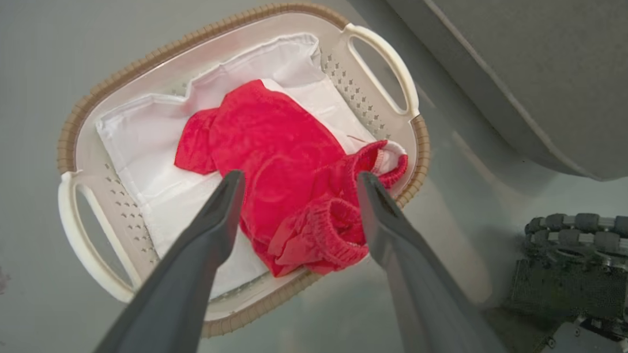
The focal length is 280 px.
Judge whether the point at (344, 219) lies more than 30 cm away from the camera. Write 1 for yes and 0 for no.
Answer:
0
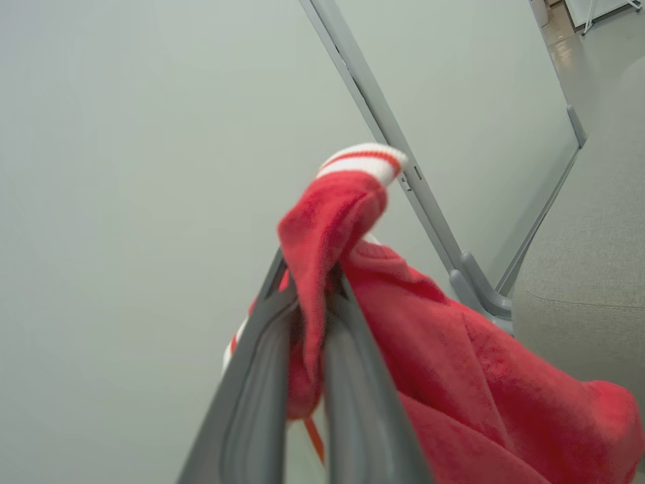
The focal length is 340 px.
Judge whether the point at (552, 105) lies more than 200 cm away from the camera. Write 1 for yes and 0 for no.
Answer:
0
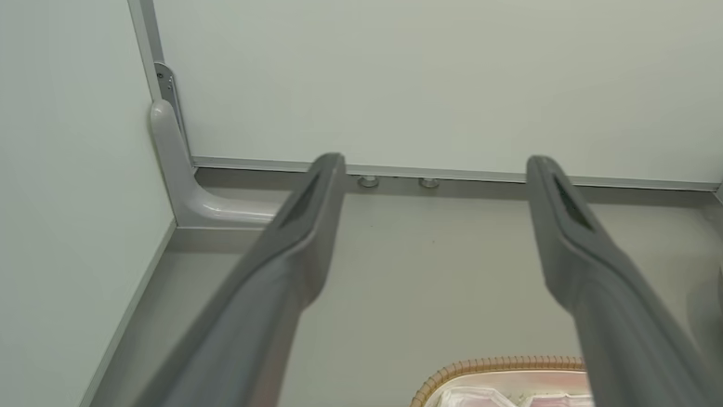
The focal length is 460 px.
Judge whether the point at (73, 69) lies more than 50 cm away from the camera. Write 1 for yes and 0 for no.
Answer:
0
